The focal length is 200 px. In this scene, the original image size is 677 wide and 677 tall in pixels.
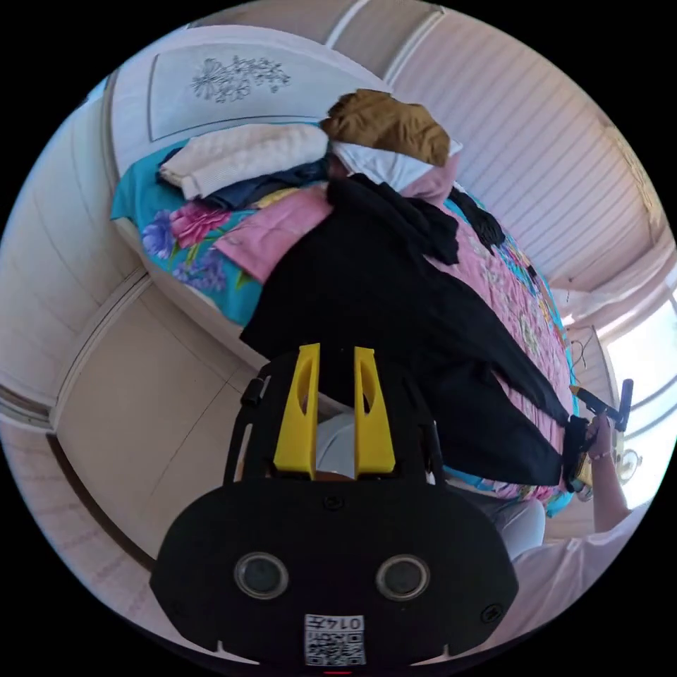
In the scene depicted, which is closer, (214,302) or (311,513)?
(311,513)

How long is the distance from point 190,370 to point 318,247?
30.35 inches

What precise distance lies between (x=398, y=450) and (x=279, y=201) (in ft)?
1.40

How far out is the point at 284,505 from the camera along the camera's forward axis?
0.145 feet

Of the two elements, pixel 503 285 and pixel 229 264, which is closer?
pixel 229 264

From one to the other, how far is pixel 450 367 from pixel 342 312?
20.1 centimetres

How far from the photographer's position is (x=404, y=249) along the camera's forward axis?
13.09 inches

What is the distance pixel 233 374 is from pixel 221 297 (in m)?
0.57

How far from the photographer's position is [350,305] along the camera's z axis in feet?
0.93

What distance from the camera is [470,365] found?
1.025 ft

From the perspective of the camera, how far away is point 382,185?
354mm

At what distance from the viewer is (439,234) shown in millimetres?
368

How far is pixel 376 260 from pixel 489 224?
110.3 cm

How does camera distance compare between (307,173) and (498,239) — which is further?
(498,239)

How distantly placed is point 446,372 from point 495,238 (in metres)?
1.12

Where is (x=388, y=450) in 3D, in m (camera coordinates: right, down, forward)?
(0.017, 0.038, 0.065)

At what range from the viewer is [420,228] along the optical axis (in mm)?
349

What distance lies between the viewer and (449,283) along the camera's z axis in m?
0.35

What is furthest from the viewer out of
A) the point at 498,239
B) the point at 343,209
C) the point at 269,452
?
the point at 498,239

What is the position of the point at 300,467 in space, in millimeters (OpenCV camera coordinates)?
(-14, 41, 60)

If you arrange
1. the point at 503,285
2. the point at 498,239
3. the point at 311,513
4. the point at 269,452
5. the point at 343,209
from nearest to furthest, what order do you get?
the point at 311,513 → the point at 269,452 → the point at 343,209 → the point at 503,285 → the point at 498,239

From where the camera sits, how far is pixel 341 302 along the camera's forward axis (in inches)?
11.10

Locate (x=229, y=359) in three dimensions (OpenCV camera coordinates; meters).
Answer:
(-0.477, 0.056, 0.775)
